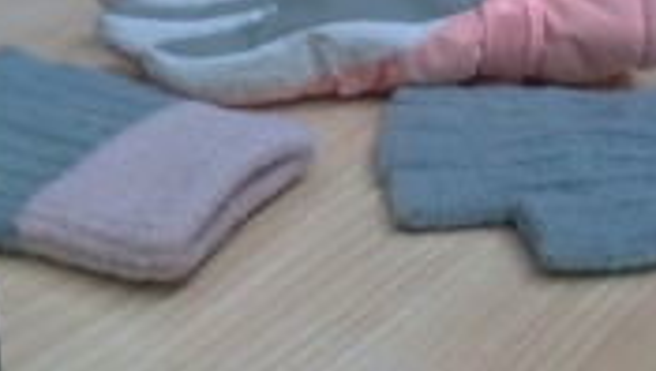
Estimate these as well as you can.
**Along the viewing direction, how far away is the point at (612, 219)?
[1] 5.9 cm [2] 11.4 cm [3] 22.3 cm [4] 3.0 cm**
[3] 22.3 cm

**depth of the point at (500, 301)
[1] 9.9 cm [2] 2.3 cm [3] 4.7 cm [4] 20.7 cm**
[4] 20.7 cm

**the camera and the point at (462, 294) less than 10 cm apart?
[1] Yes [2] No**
[2] No

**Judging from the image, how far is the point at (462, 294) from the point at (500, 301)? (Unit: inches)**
0.4 in

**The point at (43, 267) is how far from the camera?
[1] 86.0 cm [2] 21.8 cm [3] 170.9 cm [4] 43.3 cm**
[2] 21.8 cm

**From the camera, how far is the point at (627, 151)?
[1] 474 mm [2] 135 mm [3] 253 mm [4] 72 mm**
[3] 253 mm

